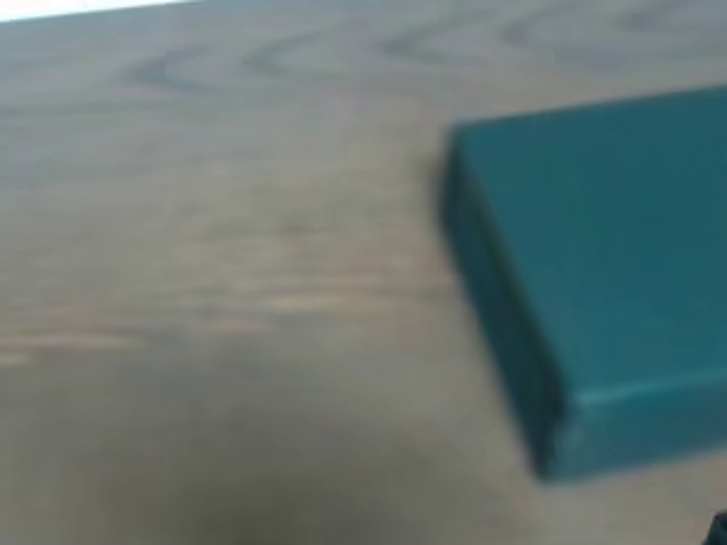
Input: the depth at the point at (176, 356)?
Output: I'd say 43.4 cm.
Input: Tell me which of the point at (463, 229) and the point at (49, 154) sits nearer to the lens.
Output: It looks like the point at (463, 229) is nearer.
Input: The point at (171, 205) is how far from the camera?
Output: I'd say 50.8 cm.
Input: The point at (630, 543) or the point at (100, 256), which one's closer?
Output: The nearer one is the point at (630, 543).
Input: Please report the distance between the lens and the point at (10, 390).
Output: Looks like 41.7 cm.
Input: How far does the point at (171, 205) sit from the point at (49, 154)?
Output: Looks like 10.4 cm.
